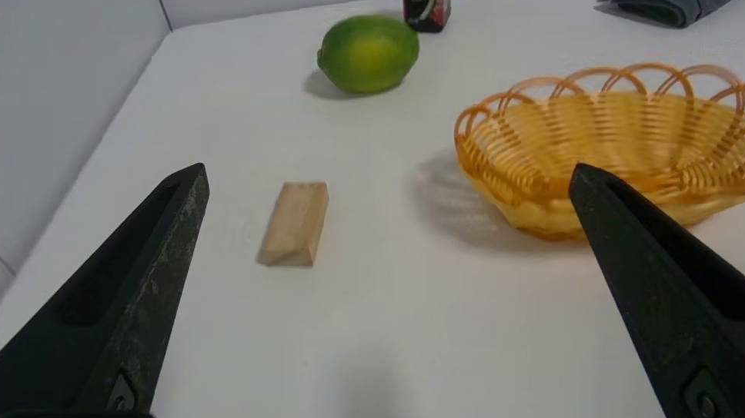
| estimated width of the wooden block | 1.3 in |
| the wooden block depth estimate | 12.1 in |
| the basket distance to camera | 12.4 in |
